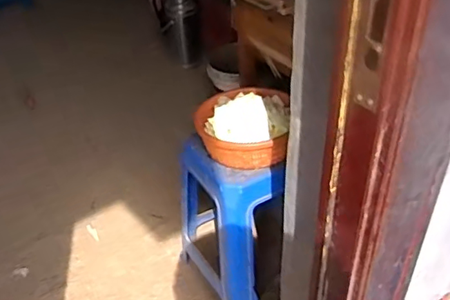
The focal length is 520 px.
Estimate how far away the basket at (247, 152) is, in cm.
131.6
